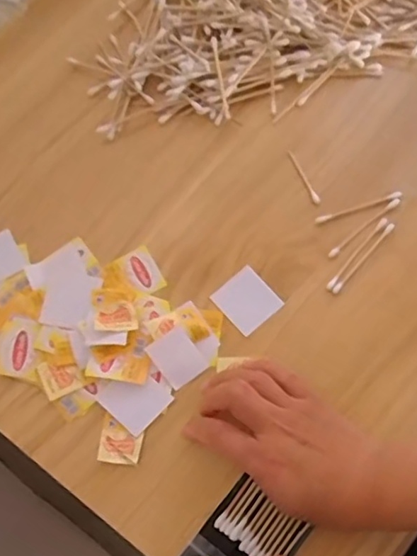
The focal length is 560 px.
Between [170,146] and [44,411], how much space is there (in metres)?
0.235

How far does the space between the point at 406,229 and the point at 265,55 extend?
0.606 ft

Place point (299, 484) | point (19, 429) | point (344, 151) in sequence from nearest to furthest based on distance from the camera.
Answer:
point (299, 484), point (19, 429), point (344, 151)

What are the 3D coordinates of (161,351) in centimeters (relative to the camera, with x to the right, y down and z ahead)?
(-3.4, 5.4, 40.6)

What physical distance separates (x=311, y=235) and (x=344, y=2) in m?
0.214

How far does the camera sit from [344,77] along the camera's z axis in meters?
0.494

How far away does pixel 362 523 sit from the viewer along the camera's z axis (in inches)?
12.12

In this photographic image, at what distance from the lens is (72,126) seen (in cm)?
51.0

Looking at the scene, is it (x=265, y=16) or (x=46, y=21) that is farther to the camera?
(x=46, y=21)

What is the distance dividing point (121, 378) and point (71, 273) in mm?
95

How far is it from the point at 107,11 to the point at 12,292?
27.5 centimetres

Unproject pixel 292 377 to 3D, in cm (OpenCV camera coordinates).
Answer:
(5.7, 6.8, 36.9)

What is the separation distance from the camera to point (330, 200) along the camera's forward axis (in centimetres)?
44.7

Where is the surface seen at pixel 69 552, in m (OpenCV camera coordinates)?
(-0.155, 0.302, 0.592)

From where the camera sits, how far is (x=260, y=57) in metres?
0.494

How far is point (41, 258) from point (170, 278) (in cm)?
10.3

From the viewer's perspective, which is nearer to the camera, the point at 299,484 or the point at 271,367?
the point at 299,484

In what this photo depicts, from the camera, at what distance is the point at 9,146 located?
1.713 ft

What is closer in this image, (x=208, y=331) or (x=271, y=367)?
(x=271, y=367)

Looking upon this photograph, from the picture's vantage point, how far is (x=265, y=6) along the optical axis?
0.497 metres

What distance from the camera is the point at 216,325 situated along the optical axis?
0.419 metres

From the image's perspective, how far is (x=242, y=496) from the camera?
36.2 centimetres

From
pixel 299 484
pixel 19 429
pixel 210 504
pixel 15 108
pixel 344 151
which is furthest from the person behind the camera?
pixel 15 108
